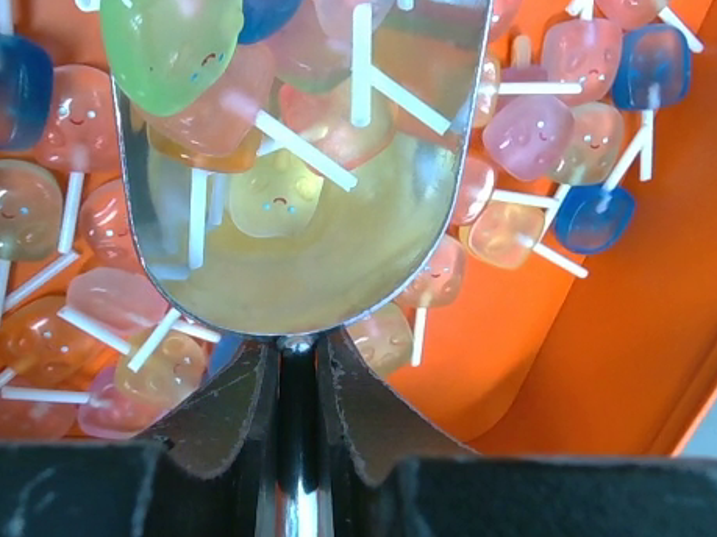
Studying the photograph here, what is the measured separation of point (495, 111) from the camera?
15.5 centimetres

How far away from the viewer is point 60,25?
0.397 feet

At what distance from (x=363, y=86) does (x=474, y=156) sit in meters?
0.07

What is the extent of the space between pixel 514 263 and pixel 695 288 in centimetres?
4.5

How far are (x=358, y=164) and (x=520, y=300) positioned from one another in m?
0.10

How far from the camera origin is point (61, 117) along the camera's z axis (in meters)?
0.13

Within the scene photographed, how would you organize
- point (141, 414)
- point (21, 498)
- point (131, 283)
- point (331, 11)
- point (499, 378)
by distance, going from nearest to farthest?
1. point (21, 498)
2. point (331, 11)
3. point (131, 283)
4. point (141, 414)
5. point (499, 378)

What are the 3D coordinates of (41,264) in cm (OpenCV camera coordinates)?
(-7.6, -0.1, 14.2)

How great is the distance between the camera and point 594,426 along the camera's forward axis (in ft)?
0.60

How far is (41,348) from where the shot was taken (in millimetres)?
151

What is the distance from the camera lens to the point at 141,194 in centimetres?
9.9

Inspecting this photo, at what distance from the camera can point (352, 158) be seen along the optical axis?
0.11 metres

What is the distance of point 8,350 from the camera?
0.487 feet

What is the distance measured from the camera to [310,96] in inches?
4.10

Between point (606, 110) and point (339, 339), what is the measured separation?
10.0cm

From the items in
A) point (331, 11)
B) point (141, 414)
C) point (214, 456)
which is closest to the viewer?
point (214, 456)

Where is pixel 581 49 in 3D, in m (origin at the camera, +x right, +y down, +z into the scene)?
(0.056, -0.055, 0.154)

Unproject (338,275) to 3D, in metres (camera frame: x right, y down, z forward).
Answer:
(-0.004, 0.001, 0.117)

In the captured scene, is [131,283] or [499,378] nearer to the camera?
[131,283]

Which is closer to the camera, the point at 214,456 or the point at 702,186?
the point at 214,456

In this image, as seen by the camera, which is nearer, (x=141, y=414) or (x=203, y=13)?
(x=203, y=13)

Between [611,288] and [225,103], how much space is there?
0.14 metres
